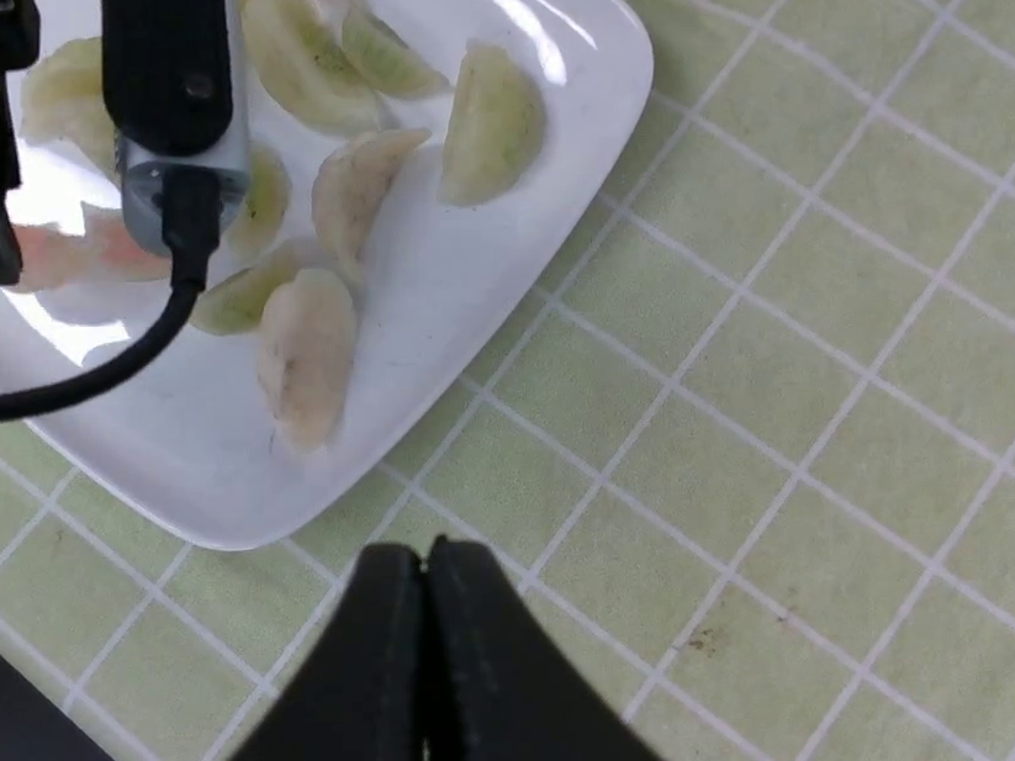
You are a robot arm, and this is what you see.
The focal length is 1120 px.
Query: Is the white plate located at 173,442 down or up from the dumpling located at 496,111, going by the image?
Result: Down
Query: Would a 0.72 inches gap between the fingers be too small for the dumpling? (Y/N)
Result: Y
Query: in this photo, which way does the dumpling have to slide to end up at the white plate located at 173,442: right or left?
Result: Left
